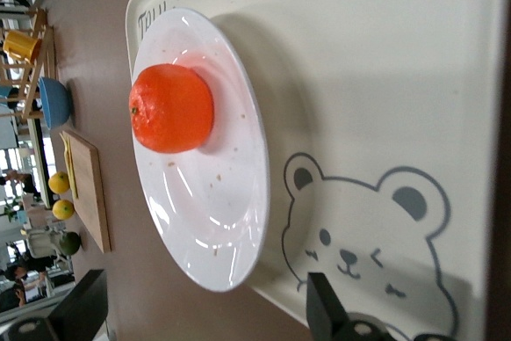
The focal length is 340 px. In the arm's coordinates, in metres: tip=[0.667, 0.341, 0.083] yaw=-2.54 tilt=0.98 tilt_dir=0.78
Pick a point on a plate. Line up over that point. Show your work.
Plate: at (207, 192)
Spot straight below the gripper: (327, 230)
Offset right in the image ≈ -0.134 m
Offset up in the image ≈ -0.015 m, ignoring height (the point only appears above the landing spot because of the viewpoint)
Image right, in the arm's axes = (cos(yaw), sin(yaw)) = (cos(-2.54), sin(-2.54)) = (-0.824, -0.566)
Image up, in the arm's axes = (-sin(yaw), cos(yaw)) = (0.566, -0.824)
Move = offset right × image right + offset up × image up = -0.134 × (-0.824, -0.566) + (-0.015) × (0.566, -0.824) = (0.102, 0.088) m
Goal = tip + move = (0.667, 0.341) + (0.102, 0.088) = (0.769, 0.429) m
Distance to move = √(0.102² + 0.088²) = 0.135 m
Already lined up (within 0.02 m)? 0.135 ≥ 0.02, so no
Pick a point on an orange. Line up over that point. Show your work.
Orange: at (170, 99)
Spot straight below the gripper: (327, 230)
Offset right in the image ≈ -0.114 m
Offset up in the image ≈ 0.074 m
Image right, in the arm's axes = (cos(yaw), sin(yaw)) = (cos(-2.54), sin(-2.54)) = (-0.824, -0.566)
Image up, in the arm's axes = (-sin(yaw), cos(yaw)) = (0.566, -0.824)
Move = offset right × image right + offset up × image up = -0.114 × (-0.824, -0.566) + 0.074 × (0.566, -0.824) = (0.136, 0.004) m
Goal = tip + move = (0.667, 0.341) + (0.136, 0.004) = (0.803, 0.345) m
Distance to move = √(0.136² + 0.004²) = 0.136 m
Already lined up (within 0.02 m)? 0.136 ≥ 0.02, so no
